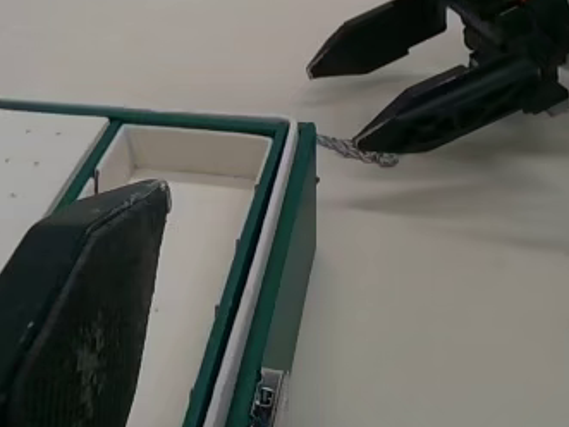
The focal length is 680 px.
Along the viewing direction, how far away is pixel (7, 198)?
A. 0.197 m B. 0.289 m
A
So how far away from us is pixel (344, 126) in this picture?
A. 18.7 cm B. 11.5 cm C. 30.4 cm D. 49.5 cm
C
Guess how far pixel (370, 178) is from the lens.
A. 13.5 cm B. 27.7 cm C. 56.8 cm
B
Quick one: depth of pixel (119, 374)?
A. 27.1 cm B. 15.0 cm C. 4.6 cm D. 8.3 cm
D
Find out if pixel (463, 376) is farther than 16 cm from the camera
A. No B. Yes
B
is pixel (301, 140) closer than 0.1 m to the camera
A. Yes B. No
B
